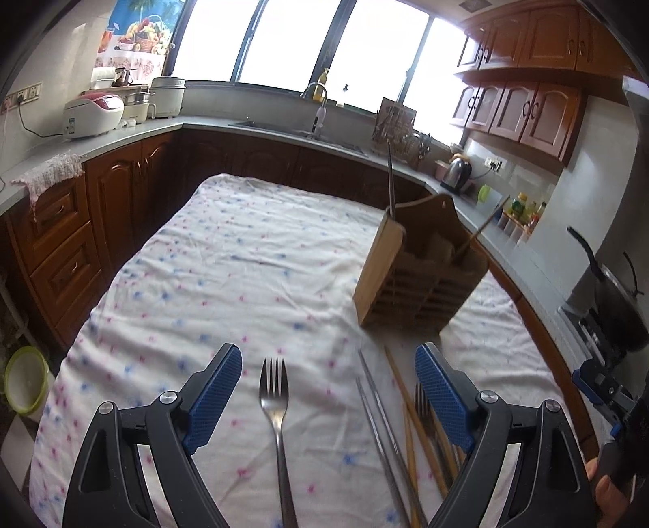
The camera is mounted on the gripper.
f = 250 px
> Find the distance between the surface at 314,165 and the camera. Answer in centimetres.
122.8
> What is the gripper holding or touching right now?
The gripper does not appear to be holding anything; its jaws are open.
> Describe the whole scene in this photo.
A table covered with a white cloth with small pink and blue spots stands in a kitchen with dark reddish-brown wooden cabinets and a grey counter. A fork, some chopsticks and a wooden utensil holder are on the table, with the gripper's two jaws in the foreground. Behind them are a sink, kitchen appliances and bright windows.
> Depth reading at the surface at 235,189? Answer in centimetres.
53.8
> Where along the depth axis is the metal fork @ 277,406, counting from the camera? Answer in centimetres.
20.6
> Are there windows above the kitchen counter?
Yes, there are.
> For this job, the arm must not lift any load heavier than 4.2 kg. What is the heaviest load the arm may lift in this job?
4.2 kg
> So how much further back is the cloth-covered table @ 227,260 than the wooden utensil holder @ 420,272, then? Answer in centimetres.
6.7
